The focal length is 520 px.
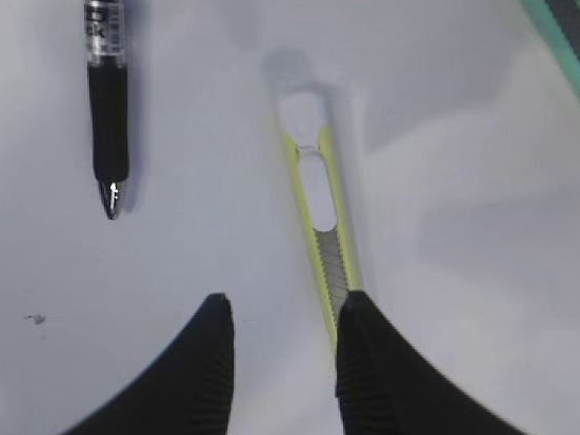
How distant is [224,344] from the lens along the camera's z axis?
100 millimetres

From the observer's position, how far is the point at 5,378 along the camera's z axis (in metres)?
0.233

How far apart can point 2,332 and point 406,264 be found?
16.9 centimetres

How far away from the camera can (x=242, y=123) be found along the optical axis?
17.3cm

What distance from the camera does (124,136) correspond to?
17.1 centimetres

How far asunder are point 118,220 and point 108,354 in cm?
6.5

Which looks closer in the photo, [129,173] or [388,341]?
[388,341]

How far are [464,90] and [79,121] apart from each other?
0.417ft

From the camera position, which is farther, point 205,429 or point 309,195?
point 309,195

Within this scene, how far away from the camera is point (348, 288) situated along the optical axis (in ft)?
0.621

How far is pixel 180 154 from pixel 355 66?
6.6 centimetres

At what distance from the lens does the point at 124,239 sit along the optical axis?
196 mm

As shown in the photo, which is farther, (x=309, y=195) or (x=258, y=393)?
(x=258, y=393)

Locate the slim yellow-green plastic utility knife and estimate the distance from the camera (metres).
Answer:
(320, 219), 0.172 metres

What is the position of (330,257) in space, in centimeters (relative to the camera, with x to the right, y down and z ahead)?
(1.4, 1.4, 18.5)

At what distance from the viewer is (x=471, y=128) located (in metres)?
0.167

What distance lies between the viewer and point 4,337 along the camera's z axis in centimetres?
22.3

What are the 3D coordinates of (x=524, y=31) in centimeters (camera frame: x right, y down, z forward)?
(6.9, -5.5, 15.3)
